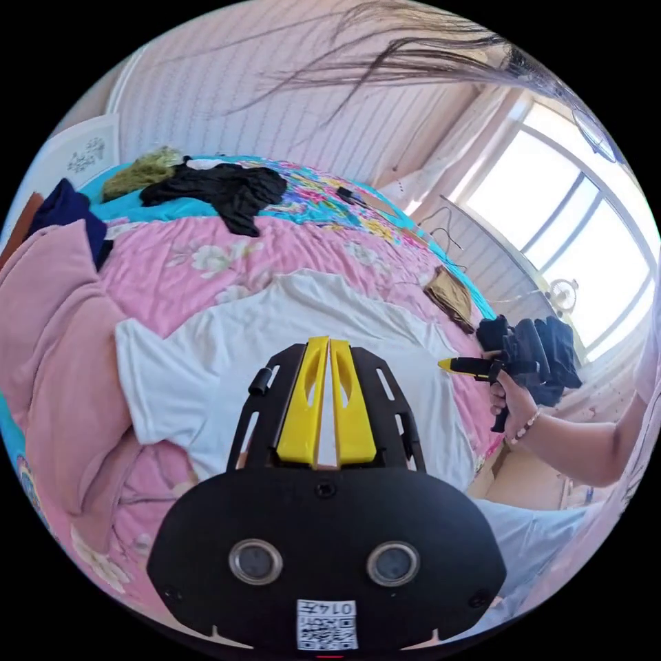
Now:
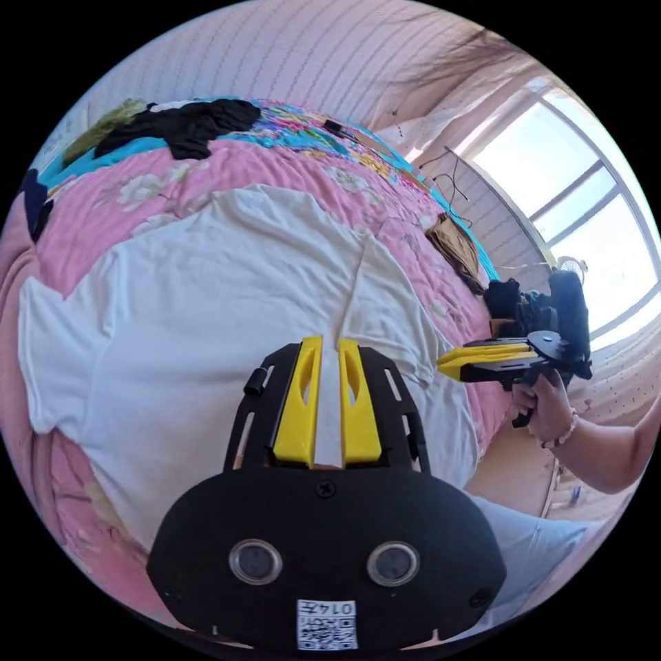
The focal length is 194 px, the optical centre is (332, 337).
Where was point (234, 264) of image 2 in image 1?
[298, 329]
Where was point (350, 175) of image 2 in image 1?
[363, 248]
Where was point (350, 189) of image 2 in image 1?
[364, 262]
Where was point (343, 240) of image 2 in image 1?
[363, 307]
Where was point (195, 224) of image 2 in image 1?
[265, 299]
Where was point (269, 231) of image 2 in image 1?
[315, 305]
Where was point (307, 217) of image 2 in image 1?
[338, 293]
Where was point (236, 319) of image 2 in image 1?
hidden
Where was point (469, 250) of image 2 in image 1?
[462, 296]
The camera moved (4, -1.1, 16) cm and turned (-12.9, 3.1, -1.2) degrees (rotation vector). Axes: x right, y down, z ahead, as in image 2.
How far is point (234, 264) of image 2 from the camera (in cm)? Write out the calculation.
In image 1: (298, 329)
Lens distortion: too large to triangulate
Depth ~ 23.8 cm
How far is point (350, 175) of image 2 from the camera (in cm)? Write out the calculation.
In image 1: (363, 248)
Lens distortion: too large to triangulate
Depth ~ 47.3 cm
